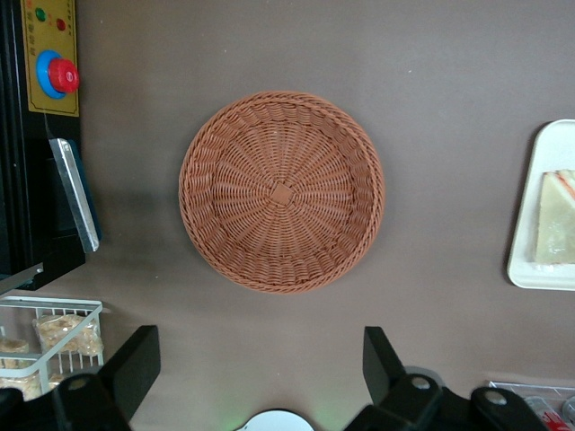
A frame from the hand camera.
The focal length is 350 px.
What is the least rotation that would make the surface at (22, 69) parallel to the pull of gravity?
5°
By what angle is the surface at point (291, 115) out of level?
53°
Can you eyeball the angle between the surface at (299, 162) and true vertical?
86°
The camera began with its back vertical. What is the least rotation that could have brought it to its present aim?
76°
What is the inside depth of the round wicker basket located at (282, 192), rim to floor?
4.5 centimeters
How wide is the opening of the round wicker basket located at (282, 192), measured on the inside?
27.3 centimeters
